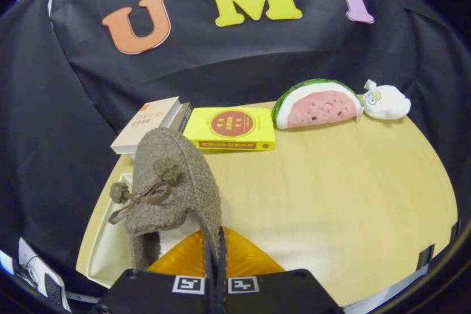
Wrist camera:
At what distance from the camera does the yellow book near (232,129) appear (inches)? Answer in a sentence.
Seen from the camera, the yellow book near (232,129) lies at a depth of 20.5 in.
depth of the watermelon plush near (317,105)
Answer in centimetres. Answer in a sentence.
The watermelon plush near (317,105) has a depth from the camera of 47.2 cm.
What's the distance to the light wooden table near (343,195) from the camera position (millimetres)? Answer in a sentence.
The distance from the camera to the light wooden table near (343,195) is 346 mm.
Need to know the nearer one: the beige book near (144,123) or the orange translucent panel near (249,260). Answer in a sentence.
The nearer to the camera, of the beige book near (144,123) and the orange translucent panel near (249,260), is the orange translucent panel.
